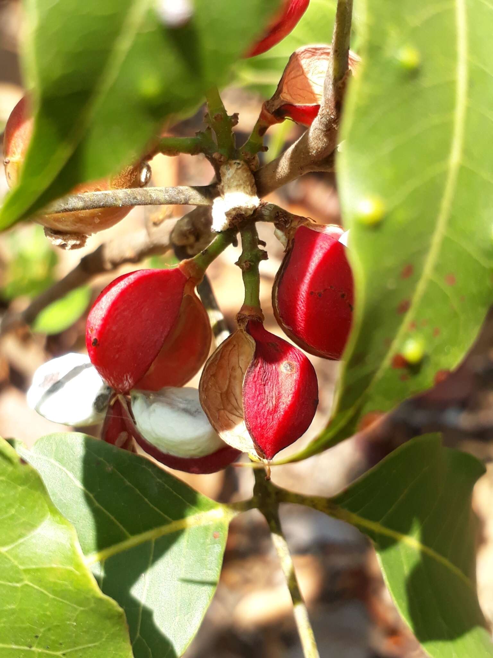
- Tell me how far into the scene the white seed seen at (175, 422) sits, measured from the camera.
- 15.3 centimetres.
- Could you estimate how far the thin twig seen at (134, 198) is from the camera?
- 13.5 centimetres.
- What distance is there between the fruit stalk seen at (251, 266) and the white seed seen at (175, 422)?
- 3.0 centimetres.
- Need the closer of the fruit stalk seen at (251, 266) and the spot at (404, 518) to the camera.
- The fruit stalk seen at (251, 266).
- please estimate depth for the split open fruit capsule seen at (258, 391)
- 13.7 centimetres.
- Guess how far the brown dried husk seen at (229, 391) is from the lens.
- 14.9 centimetres.
